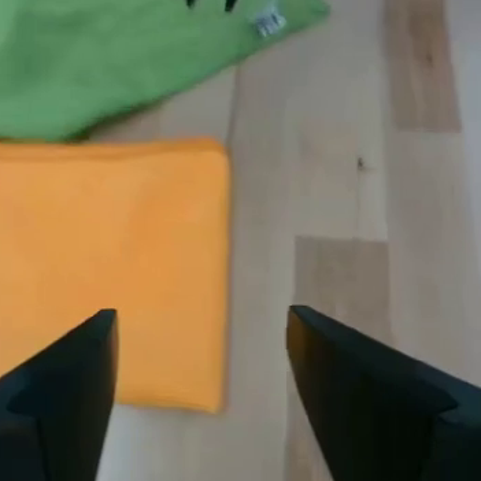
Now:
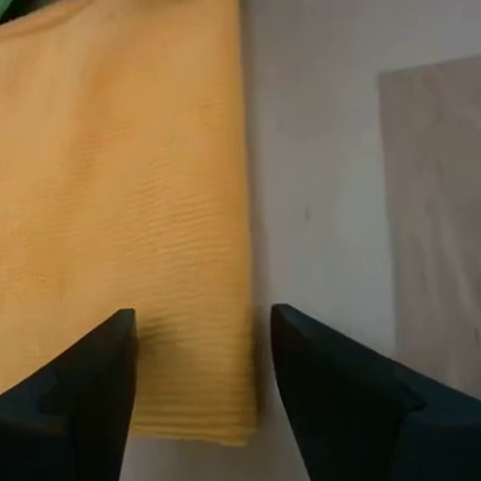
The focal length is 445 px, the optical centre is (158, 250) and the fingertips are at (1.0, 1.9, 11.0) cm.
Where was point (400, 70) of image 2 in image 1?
[307, 237]
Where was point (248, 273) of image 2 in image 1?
[222, 333]
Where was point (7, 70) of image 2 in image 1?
[82, 180]
